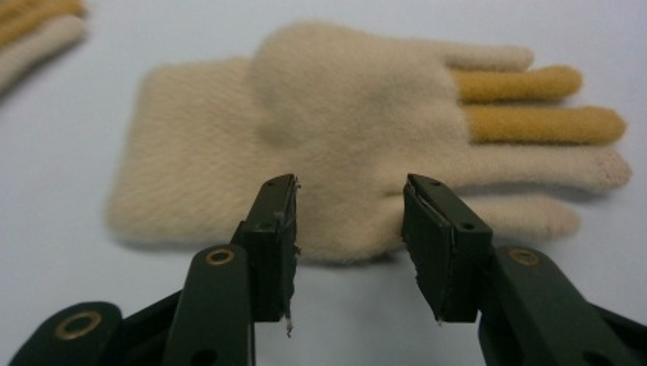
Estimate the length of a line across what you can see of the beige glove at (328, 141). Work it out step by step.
Actual size ≈ 19.8 cm
Edge pixels: (133, 123), (629, 171)
Size in the image = √((629 - 133)² + (171 - 123)²) = 498 px
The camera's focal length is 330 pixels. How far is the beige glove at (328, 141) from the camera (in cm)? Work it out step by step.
Distance = focal length · actual size / size in the image = 330 · 19.8 / 498 = 13.1 cm
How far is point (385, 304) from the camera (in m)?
0.12
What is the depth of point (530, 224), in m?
0.11
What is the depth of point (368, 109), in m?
0.12
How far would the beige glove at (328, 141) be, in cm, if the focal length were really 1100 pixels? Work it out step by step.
Distance = focal length · actual size / size in the image = 1100 · 19.8 / 498 = 43.7 cm
